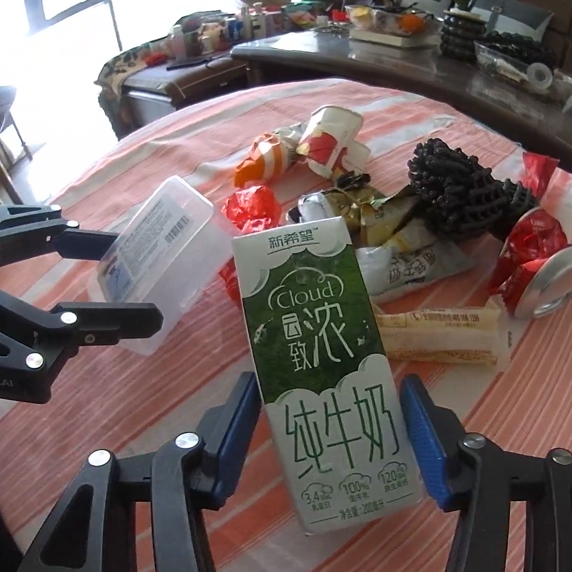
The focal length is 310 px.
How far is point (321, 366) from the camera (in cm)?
10.5
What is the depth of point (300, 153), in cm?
21.7
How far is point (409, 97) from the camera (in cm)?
37.3
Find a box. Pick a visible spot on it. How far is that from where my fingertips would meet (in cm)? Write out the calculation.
Where the fingertips would meet: at (330, 385), depth ≈ 12.9 cm
Box: at (326, 386), depth ≈ 10.4 cm
Ahead = object depth - fingertip depth = 10.4 - 12.9 = -2.5 cm
Right of the fingertips ≈ -0.2 cm
Down from the fingertips ≈ -0.7 cm
Distance = sqrt(ahead^2 + right^2 + down^2) = sqrt((-2.5)^2 + (-0.2)^2 + (-0.7)^2) = 2.6 cm
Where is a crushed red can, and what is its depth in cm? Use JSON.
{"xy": [540, 270], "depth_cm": 13.8}
